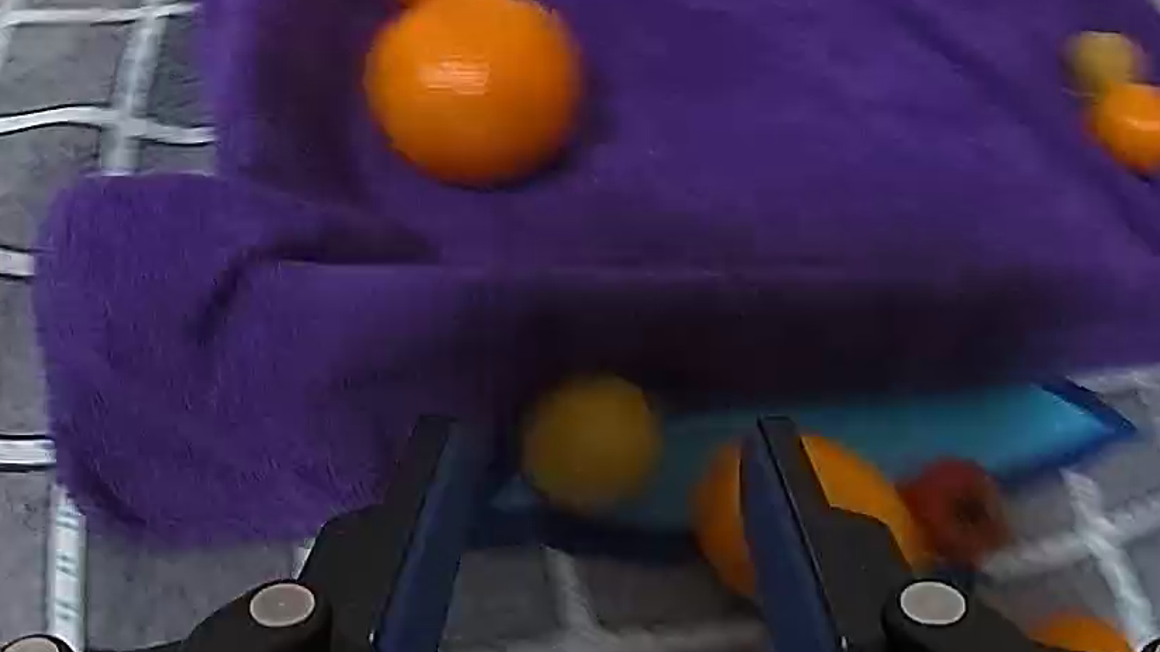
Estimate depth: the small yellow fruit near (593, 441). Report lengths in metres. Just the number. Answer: 0.137
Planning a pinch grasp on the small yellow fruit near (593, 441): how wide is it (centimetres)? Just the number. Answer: 2.4
